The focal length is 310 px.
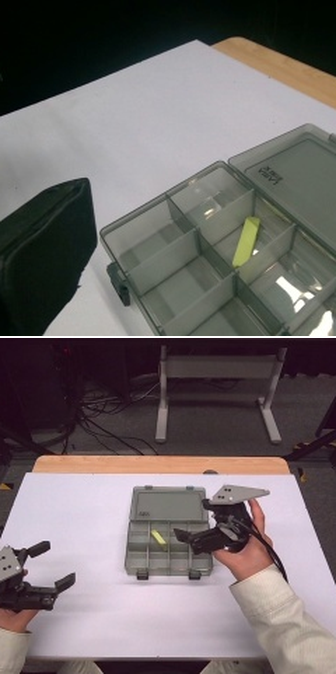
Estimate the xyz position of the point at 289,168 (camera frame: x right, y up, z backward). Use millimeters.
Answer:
(128, -1, -307)

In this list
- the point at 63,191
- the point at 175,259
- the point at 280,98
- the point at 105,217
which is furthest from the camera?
the point at 280,98

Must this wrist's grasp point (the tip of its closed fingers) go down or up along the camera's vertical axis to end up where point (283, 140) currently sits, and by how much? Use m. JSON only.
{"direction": "up", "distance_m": 0.038}

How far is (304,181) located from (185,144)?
0.152m

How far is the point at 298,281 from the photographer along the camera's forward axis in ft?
0.772

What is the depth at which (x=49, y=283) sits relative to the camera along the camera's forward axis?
70mm

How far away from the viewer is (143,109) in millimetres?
452

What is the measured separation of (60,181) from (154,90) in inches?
7.97

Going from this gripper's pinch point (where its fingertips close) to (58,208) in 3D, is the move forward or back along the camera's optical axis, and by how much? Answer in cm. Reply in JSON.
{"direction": "back", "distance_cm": 3.5}

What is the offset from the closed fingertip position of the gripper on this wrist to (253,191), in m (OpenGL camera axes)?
(0.050, -0.014, -0.151)

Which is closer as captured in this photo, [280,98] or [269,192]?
[269,192]

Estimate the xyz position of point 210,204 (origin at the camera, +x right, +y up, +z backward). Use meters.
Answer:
(0.044, -0.038, -0.308)

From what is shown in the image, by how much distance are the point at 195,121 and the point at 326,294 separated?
0.272 meters

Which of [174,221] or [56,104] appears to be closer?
[174,221]

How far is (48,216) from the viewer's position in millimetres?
72

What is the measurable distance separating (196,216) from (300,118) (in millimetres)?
199

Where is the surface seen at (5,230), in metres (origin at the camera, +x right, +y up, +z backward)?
(-0.032, -0.012, -0.066)

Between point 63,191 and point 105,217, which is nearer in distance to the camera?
point 63,191

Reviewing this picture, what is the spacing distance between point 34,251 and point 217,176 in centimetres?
24.5

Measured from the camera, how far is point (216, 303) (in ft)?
0.730

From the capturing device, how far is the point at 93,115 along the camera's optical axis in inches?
18.22

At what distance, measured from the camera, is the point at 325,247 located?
0.214 m

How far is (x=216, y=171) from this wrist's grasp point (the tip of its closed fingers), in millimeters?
186

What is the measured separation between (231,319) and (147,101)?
0.331 metres

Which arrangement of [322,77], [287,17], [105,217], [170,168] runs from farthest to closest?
[287,17] > [322,77] > [170,168] > [105,217]

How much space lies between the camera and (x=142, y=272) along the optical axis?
23.7 centimetres

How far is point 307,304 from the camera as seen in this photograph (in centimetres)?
18.7
